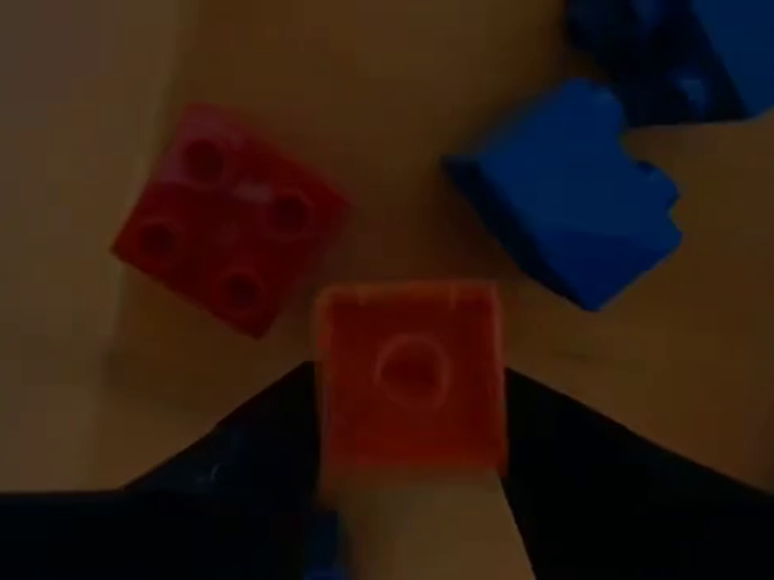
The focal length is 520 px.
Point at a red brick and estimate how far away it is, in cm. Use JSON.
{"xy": [228, 218], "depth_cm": 9.4}
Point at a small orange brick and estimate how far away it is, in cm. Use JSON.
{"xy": [408, 374], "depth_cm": 7.9}
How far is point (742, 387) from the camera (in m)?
0.124
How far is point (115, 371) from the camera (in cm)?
12.1
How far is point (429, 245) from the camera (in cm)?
11.5
